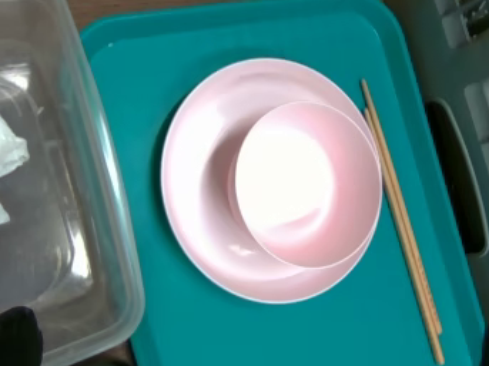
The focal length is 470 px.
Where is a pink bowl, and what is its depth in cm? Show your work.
Pixel: (308, 177)
Endpoints: (307, 103), (307, 267)
Span in the image = 267 - 103 = 164 px
True span ≈ 12.2 cm
Distance = focal length · true span / span in the image = 470 · 12.2 / 164 = 35.0 cm
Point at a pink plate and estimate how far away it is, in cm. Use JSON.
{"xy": [257, 84], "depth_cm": 36.3}
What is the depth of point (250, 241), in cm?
34.5
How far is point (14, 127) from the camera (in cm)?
30.0
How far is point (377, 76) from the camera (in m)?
0.429
